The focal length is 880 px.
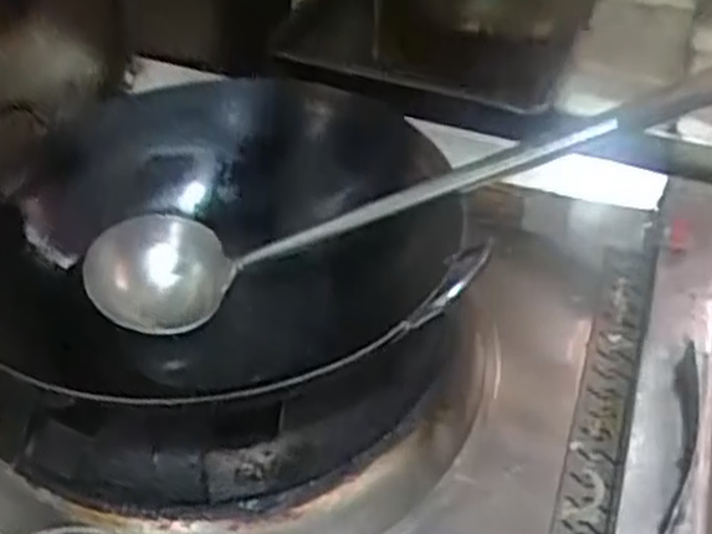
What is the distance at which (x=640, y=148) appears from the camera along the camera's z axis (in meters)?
1.011

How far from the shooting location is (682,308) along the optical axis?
0.887 m

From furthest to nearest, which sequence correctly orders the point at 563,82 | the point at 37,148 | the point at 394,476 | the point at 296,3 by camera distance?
the point at 296,3
the point at 563,82
the point at 37,148
the point at 394,476

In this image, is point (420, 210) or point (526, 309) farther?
point (526, 309)

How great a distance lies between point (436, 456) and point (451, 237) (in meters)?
0.197

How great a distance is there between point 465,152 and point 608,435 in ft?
1.450

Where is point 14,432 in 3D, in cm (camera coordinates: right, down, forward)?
(-26.8, 13.0, 68.6)

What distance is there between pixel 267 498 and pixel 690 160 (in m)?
0.728

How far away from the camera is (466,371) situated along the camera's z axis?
86.0 centimetres

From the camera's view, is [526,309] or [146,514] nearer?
[146,514]

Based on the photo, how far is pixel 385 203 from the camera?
750 millimetres

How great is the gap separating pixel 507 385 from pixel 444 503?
0.190m

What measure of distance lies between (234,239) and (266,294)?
104 millimetres

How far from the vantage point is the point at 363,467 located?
2.335 feet

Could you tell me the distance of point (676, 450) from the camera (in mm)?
765

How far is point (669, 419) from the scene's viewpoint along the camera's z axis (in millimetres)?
791

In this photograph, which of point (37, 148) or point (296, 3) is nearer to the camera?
point (37, 148)

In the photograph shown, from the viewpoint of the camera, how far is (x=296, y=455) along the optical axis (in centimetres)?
68.6

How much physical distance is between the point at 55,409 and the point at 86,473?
5.6cm

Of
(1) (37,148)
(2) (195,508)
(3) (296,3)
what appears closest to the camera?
(2) (195,508)

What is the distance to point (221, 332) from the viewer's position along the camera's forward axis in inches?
31.60

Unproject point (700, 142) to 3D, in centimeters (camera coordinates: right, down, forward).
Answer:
(44.5, -16.2, 114.4)

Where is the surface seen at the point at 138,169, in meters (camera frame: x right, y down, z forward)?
(-0.214, -0.096, 0.860)
